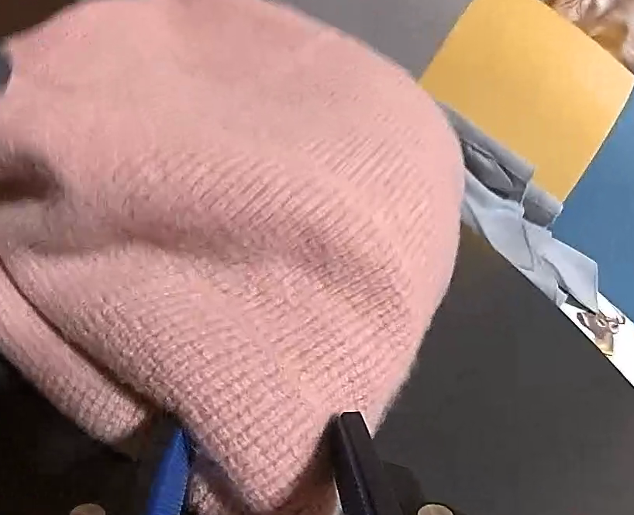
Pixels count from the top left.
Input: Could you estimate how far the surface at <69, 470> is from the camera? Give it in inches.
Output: 4.5 in
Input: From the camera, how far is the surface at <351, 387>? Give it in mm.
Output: 125 mm
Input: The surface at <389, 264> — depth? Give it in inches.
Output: 5.4 in
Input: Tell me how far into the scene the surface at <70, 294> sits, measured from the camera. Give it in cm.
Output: 12.7 cm
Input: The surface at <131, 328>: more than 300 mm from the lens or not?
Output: No
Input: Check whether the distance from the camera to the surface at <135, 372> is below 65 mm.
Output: No
